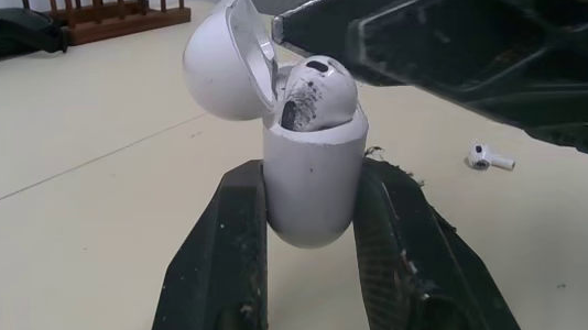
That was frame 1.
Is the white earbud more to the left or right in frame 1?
right
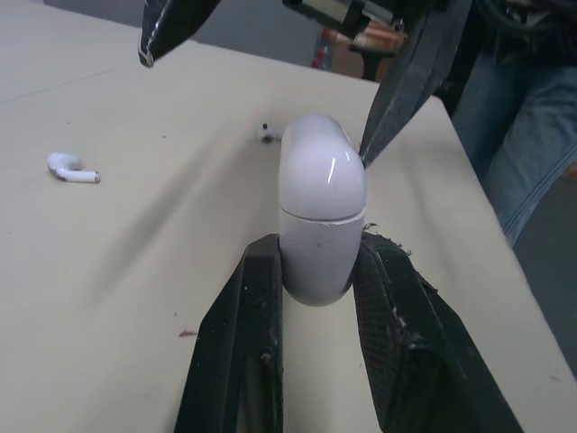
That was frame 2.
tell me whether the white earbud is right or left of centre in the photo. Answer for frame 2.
left
